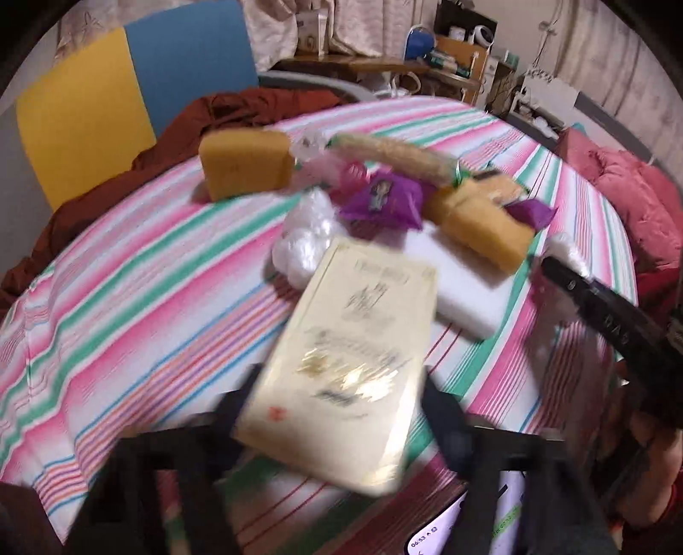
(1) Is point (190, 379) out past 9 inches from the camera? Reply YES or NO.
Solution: NO
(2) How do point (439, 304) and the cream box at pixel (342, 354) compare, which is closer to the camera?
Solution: cream box at pixel (342, 354)
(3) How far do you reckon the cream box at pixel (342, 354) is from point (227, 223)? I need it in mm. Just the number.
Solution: 156
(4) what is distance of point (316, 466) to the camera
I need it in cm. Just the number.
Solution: 7.0
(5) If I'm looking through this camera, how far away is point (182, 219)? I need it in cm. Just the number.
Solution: 19.3
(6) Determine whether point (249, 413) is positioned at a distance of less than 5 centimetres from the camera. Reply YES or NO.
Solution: NO
